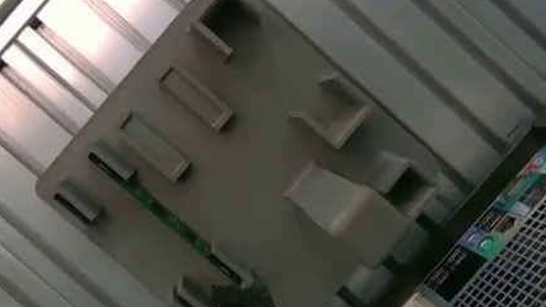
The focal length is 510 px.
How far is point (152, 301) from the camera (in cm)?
37.0
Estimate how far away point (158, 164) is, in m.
0.351
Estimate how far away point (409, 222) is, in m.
0.228
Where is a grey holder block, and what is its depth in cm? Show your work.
Pixel: (350, 210)
Edge pixels: (328, 233), (367, 187)
Size in the image = √((367 - 328)² + (233 - 187)²) = 60 px
True size ≈ 2.7 cm
Depth = focal length × true size / size in the image = 510 × 2.7 / 60 = 22.9 cm
